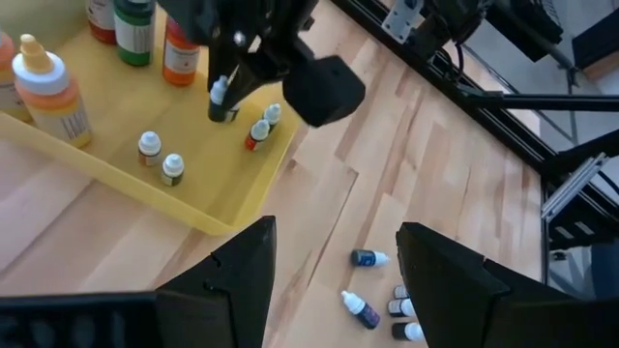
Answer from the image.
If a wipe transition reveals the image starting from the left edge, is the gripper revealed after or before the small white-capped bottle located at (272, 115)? after
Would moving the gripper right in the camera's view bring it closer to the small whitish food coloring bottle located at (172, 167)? no
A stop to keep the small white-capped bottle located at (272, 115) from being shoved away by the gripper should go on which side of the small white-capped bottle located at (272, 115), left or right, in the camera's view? left
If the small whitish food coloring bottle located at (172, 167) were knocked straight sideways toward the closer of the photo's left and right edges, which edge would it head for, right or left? left
